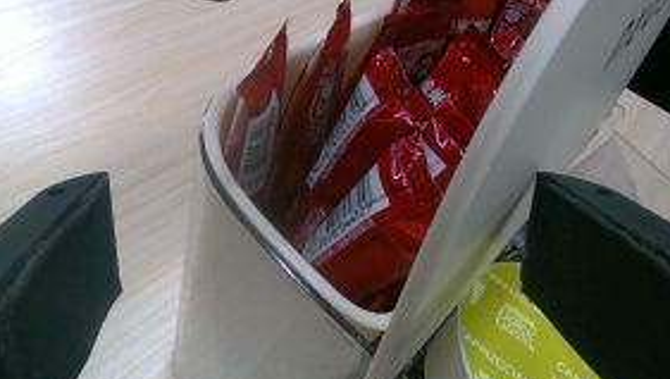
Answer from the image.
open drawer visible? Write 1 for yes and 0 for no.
0
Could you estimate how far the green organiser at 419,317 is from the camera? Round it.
Not in the image.
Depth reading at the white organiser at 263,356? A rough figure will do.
About 135 mm.
